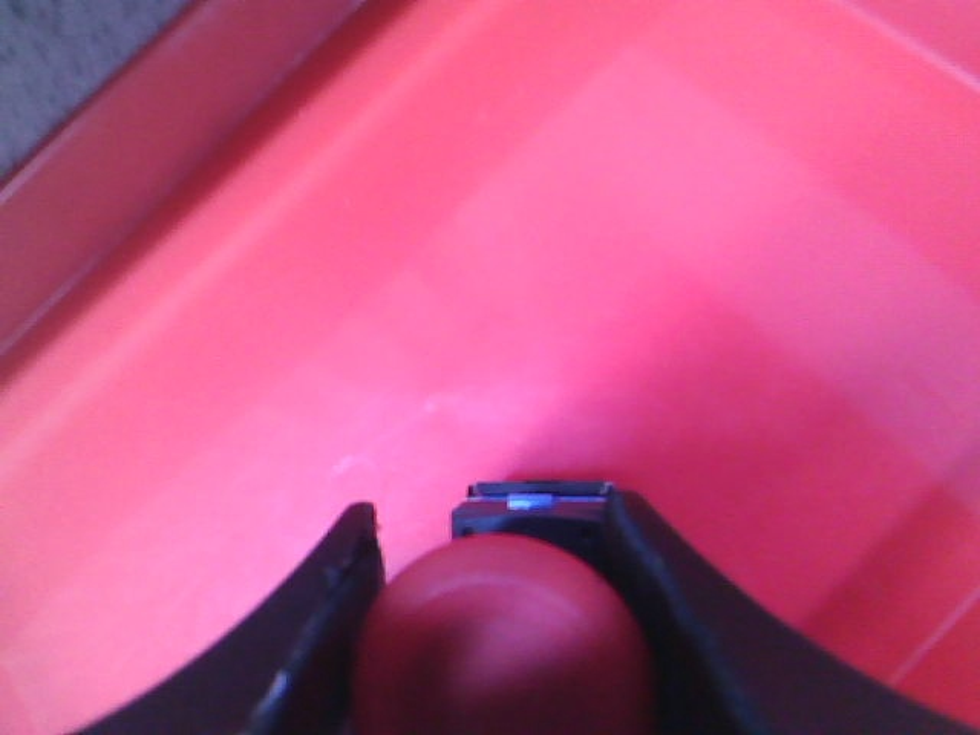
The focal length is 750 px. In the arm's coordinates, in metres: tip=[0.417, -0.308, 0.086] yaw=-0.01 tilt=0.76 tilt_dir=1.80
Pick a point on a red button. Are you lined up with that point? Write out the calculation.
Red button: pixel (513, 637)
Spot straight below the gripper: (504, 556)
Offset right in the picture ≈ 0.007 m
Offset up in the picture ≈ -0.012 m
Picture right, in the arm's axes = (cos(yaw), sin(yaw)) = (cos(-0.01), sin(-0.01)) = (1.000, -0.010)
Picture up, in the arm's axes = (-sin(yaw), cos(yaw)) = (0.010, 1.000)
Move = offset right × picture right + offset up × picture up = 0.007 × (1.000, -0.010) + (-0.012) × (0.010, 1.000) = (0.007, -0.012) m
New position = tip + move = (0.417, -0.308) + (0.007, -0.012) = (0.424, -0.320) m
Length of the move = √(0.007² + (-0.012)²) = 0.014 m
Lined up (within 0.02 m)? 0.014 < 0.02, so yes
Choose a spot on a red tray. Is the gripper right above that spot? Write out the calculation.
Red tray: pixel (613, 230)
Spot straight below the gripper: (504, 556)
Offset right in the picture ≈ 0.018 m
Offset up in the picture ≈ 0.083 m
Picture right, in the arm's axes = (cos(yaw), sin(yaw)) = (cos(-0.01), sin(-0.01)) = (1.000, -0.010)
Picture up, in the arm's axes = (-sin(yaw), cos(yaw)) = (0.010, 1.000)
Move = offset right × picture right + offset up × picture up = 0.018 × (1.000, -0.010) + 0.083 × (0.010, 1.000) = (0.019, 0.083) m
New position = tip + move = (0.417, -0.308) + (0.019, 0.083) = (0.436, -0.225) m
Length of the move = √(0.019² + 0.083²) = 0.085 m
Lined up (within 0.02 m)? 0.085 ≥ 0.02, so no
